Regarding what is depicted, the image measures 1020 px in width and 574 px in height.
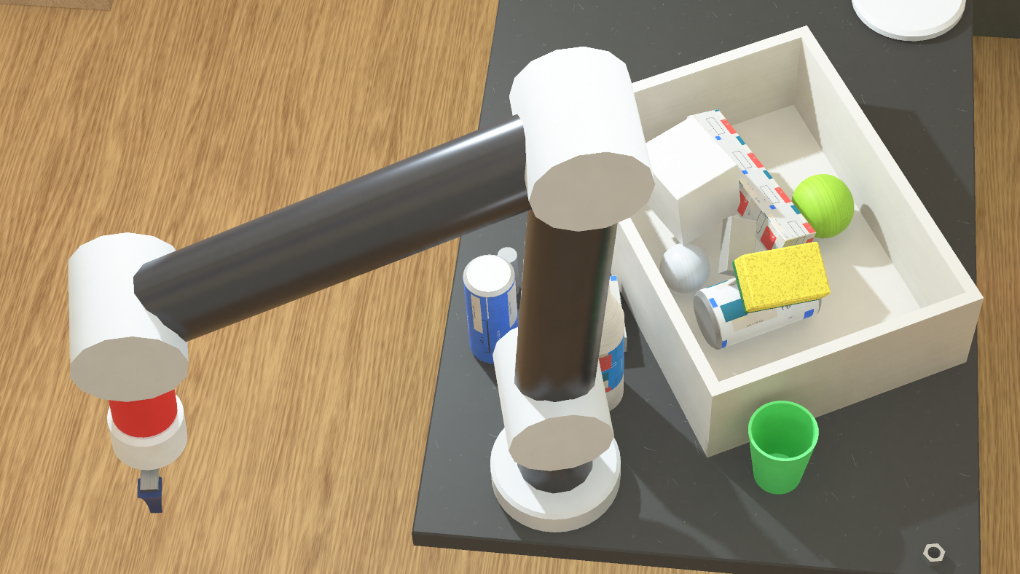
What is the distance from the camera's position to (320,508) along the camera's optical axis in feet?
9.82

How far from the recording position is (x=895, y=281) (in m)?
2.19

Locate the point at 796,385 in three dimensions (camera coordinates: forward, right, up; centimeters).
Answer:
(202.4, 28.8, -9.9)

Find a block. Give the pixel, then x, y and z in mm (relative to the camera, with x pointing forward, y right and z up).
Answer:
(736,242), at (2102, 236, 47)

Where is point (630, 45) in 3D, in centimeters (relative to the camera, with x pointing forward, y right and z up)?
(239.8, 14.4, 28.8)

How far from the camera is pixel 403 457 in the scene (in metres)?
3.04

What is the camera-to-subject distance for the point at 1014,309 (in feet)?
10.32

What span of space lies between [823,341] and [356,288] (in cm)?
122.2

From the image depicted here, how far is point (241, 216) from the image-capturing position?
3.31m

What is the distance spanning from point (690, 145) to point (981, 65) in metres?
1.46

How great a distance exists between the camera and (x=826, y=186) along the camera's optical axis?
7.135ft

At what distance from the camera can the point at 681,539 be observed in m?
2.02

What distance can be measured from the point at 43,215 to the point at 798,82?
1516mm

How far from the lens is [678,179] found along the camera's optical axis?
210.7cm

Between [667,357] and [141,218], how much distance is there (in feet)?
4.78

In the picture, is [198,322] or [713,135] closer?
[198,322]

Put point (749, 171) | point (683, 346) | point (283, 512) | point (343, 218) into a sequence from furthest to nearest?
point (283, 512)
point (749, 171)
point (683, 346)
point (343, 218)

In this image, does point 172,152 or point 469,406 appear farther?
point 172,152
